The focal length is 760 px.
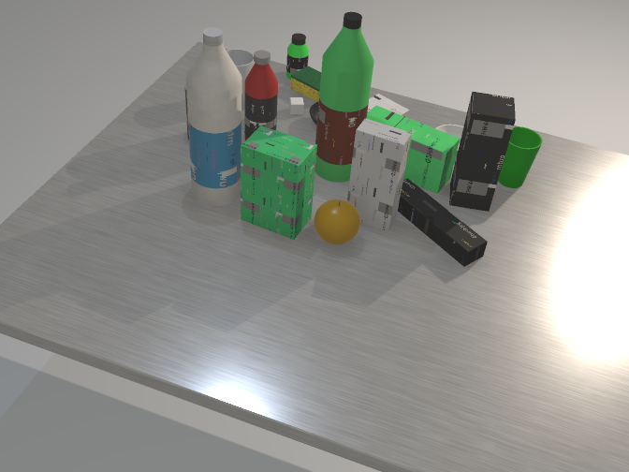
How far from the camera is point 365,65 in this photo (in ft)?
4.160

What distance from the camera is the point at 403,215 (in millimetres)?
1356

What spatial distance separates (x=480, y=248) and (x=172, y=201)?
1.769 ft

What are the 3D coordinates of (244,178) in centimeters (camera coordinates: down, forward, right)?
(-9.5, 125.6, -11.4)

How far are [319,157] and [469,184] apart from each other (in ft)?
0.908

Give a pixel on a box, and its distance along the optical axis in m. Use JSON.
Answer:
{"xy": [440, 225], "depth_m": 1.292}

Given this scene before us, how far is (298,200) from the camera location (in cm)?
124.1

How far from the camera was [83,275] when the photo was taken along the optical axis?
120.0cm

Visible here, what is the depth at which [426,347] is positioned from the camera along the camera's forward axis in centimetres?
113.7

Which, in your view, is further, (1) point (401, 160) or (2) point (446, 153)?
(2) point (446, 153)

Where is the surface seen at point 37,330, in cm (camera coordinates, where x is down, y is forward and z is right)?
(13.6, 111.5, -40.0)

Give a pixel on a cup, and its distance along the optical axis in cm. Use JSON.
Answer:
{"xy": [519, 156], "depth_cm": 138.2}

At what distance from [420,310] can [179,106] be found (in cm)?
69.4

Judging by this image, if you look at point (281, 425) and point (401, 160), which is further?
point (401, 160)

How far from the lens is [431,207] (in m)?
1.325

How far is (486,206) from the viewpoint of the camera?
137.7cm

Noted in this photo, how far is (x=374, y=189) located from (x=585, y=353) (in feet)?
1.396

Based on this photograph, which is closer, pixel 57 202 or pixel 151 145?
pixel 57 202

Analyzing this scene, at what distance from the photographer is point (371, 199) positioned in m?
1.295
